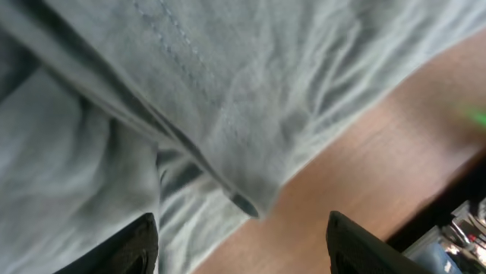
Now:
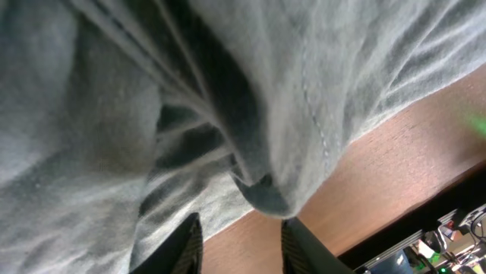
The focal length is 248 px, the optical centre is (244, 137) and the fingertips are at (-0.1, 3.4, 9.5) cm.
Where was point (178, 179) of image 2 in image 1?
[184, 197]
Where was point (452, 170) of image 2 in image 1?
[449, 162]
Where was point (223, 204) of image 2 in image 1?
[224, 214]
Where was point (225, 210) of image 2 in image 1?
[227, 219]
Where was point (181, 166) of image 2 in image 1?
[185, 187]
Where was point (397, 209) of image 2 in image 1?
[406, 207]
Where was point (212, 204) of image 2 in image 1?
[214, 215]
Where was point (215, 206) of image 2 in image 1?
[217, 217]
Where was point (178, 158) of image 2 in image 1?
[182, 182]
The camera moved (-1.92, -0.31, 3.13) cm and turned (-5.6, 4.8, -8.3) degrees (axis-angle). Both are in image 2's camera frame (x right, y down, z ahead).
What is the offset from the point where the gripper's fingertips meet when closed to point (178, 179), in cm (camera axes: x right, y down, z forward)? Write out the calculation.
In image 1: (184, 197)
Lens distortion: small
Without the rotation = (184, 197) rotated by (5.6, -4.8, 8.3) degrees = (156, 162)
Parallax in x = 156 − 178 = -22 px
Pixels from centre = 156 − 244 = -88 px
Depth = (focal length × move right − pixels from centre × move ahead) / parallax = (248 × (-1.92) − (-88) × 3.13) / (-22) = (-476.16 − (-275.44)) / (-22) = -200.72 / (-22) = 9.1 cm
Right of the camera = (x − centre x) × depth / focal length = (178 − 244) × 9.1 / 248 = -2.4 cm
Down from the camera = (y − centre y) × depth / focal length = (179 − 137) × 9.1 / 248 = 1.5 cm
From the fingertips = (right, down, depth) − fingertips = (-2.4, 1.5, 9.1) − (-0.1, 3.4, 9.5) = (-2.3, -1.9, -0.4) cm
Between the fingers? maybe
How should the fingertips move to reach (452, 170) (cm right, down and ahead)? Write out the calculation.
In image 1: (449, 162)
Lens distortion: small
Without the rotation = (449, 162) rotated by (5.6, -4.8, 8.3) degrees = (411, 163)
Parallax in x = 411 − 452 = -41 px
Pixels from centre = 411 − 244 = 167 px
Depth = (focal length × move right − pixels from centre × move ahead) / parallax = (248 × (-1.92) − 167 × 3.13) / (-41) = (-476.16 − 522.71) / (-41) = -998.87 / (-41) = 24.4 cm
Right of the camera ≈ 20.9 cm
Down from the camera ≈ 3.2 cm
From the fingertips = (right, down, depth) − fingertips = (20.9, 3.2, 24.4) − (-0.1, 3.4, 9.5) = (21.0, -0.2, 14.9) cm
Between the fingers? no
